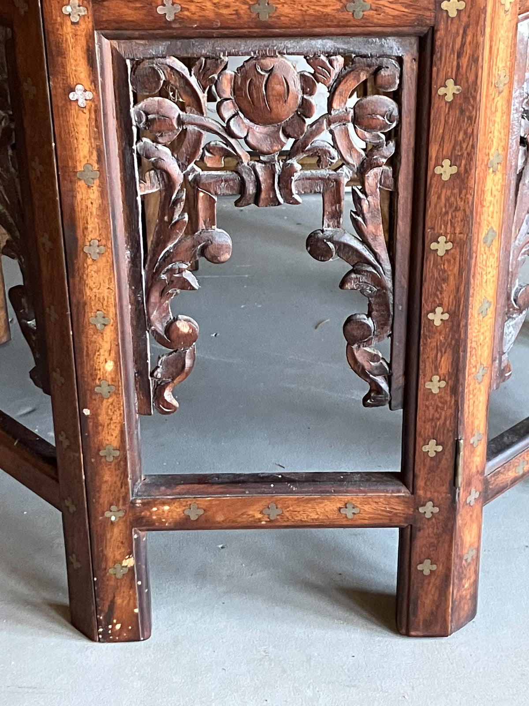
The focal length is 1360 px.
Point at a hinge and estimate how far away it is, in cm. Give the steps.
Position in the image: (458, 463)
Edges: (457, 487), (459, 439)
Apparent span = sqrt((459 - 457)**2 + (487 - 439)**2) = 48 px
Actual span ~ 2.8 cm
Depth = focal length * actual span / apparent span = 1360 * 2.8 / 48 = 79.3 cm
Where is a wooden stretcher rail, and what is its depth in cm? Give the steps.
Position in the image: (271, 501)
Edges: (132, 503), (411, 501)
Apparent span = sqrt((411 - 132)**2 + (503 - 501)**2) = 279 px
Actual span ~ 16.8 cm
Depth = focal length * actual span / apparent span = 1360 * 16.8 / 279 = 81.9 cm
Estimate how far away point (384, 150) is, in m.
0.751
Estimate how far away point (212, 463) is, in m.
1.069
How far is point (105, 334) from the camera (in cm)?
77.3
